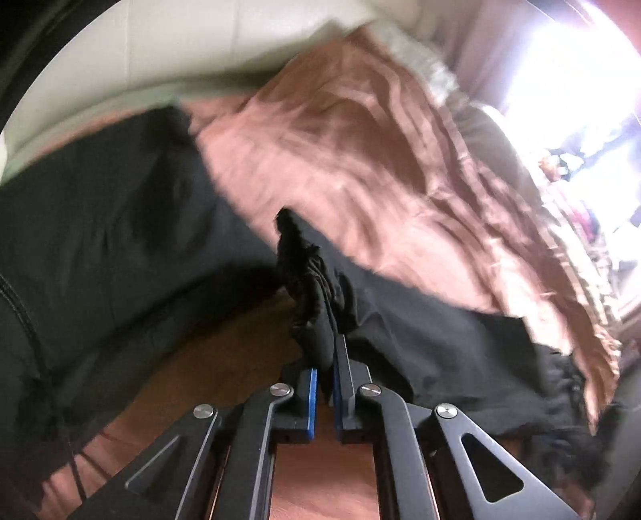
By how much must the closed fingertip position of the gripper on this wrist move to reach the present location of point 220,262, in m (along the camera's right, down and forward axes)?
(-0.059, -0.043, 0.007)

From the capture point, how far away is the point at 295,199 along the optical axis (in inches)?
9.96

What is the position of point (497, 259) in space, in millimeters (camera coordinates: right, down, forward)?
(342, -33, 387)

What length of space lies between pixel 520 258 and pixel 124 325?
0.691 metres

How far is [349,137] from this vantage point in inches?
14.41

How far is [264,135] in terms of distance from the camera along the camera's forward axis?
303 millimetres

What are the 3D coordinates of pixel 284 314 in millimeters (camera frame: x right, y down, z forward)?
(-24, 25, 163)

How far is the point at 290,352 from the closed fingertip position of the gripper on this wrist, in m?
0.032

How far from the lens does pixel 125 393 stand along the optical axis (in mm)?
97

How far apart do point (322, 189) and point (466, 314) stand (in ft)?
0.741

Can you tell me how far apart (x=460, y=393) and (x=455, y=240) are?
0.257 meters

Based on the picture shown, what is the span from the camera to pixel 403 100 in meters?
0.401

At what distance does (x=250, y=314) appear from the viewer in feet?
0.517

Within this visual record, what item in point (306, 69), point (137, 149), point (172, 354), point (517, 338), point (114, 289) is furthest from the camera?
point (306, 69)

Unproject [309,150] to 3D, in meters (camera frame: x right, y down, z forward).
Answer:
(-0.016, -0.182, 0.322)

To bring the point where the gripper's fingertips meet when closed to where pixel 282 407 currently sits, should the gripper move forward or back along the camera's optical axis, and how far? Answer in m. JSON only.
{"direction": "back", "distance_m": 0.059}

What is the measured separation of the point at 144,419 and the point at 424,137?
0.574 m

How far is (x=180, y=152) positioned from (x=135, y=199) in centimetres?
5.8

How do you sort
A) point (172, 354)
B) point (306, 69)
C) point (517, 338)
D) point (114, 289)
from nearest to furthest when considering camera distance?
1. point (114, 289)
2. point (172, 354)
3. point (517, 338)
4. point (306, 69)

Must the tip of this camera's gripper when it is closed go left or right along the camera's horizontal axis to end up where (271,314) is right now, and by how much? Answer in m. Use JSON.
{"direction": "left", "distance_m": 0.033}

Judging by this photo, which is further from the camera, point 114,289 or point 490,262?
point 490,262

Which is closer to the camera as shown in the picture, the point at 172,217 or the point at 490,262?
the point at 172,217

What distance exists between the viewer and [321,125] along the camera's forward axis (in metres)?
0.352

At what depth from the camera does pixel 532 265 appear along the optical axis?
18.36 inches

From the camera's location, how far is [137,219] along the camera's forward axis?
0.407ft

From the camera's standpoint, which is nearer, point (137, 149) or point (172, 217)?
point (172, 217)

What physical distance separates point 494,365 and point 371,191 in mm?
275
